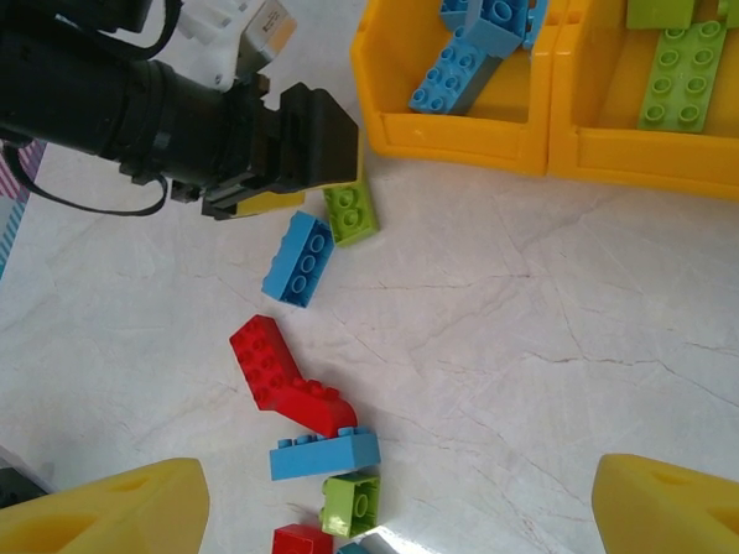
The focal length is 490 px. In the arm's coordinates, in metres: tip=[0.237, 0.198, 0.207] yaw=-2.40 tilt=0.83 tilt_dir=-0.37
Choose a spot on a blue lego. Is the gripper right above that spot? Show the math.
Blue lego: at (298, 257)
Going straight down, the gripper lands at: (556, 447)
Error right in the image ≈ -0.154 m
Error up in the image ≈ 0.125 m
Image right, in the arm's axes = (cos(yaw), sin(yaw)) = (cos(-2.40), sin(-2.40)) = (-0.737, -0.675)
Image up, in the arm's axes = (-sin(yaw), cos(yaw)) = (0.675, -0.737)
Move = error right * image right + error up * image up = -0.154 * (-0.737, -0.675) + 0.125 * (0.675, -0.737) = (0.198, 0.012) m
New position = tip + move = (0.237, 0.198) + (0.198, 0.012) = (0.435, 0.210) m
Distance to move = sqrt(0.198^2 + 0.012^2) = 0.198 m
Lined up (within 0.02 m)? 0.198 >= 0.02, so no
